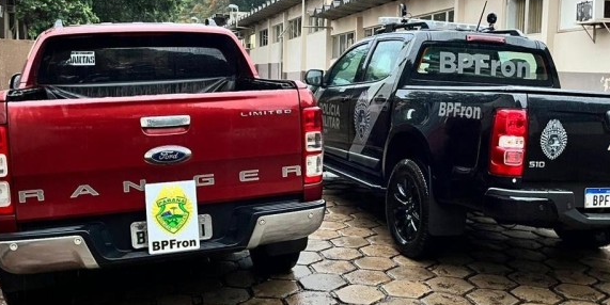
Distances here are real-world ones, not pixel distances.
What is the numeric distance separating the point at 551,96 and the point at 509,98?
0.85 feet

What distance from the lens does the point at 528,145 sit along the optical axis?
373 cm

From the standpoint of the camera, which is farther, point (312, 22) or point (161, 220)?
point (312, 22)

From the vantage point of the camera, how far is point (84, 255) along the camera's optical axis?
3.26m

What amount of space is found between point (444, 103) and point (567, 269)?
1574 millimetres

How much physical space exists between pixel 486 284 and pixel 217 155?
6.91 ft

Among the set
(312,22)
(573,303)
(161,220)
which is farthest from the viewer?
(312,22)

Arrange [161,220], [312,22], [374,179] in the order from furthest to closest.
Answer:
[312,22], [374,179], [161,220]

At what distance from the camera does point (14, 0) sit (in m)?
22.4

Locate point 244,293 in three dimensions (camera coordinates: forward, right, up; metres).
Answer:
(4.20, -0.39, -0.91)

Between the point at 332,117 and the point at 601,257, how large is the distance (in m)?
2.87

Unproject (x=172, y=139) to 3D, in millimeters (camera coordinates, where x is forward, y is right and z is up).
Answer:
(3358, -678, 70)

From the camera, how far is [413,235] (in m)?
4.76

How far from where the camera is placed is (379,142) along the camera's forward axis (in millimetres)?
5398

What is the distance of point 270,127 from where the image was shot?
11.7 feet

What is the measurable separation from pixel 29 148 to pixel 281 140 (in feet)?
4.13

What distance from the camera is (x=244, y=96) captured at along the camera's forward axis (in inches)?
138

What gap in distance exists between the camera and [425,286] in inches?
168

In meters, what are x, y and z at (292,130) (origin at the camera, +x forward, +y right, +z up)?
(3.62, -0.07, 0.12)

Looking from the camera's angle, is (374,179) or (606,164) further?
(374,179)

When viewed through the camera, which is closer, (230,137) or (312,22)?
(230,137)

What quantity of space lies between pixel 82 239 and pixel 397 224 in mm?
2567

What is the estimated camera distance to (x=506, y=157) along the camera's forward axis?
3.76 meters
